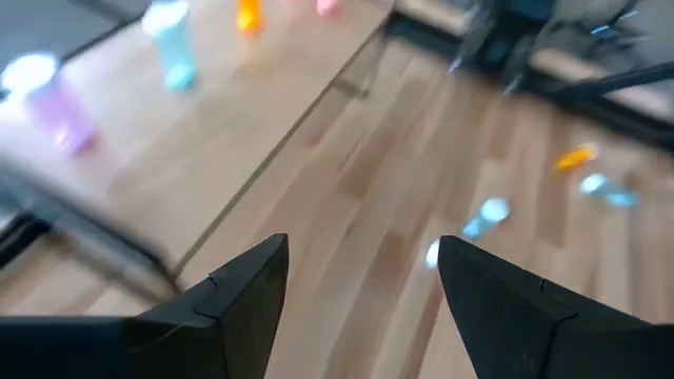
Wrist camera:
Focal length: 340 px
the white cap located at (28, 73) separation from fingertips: 0.227m
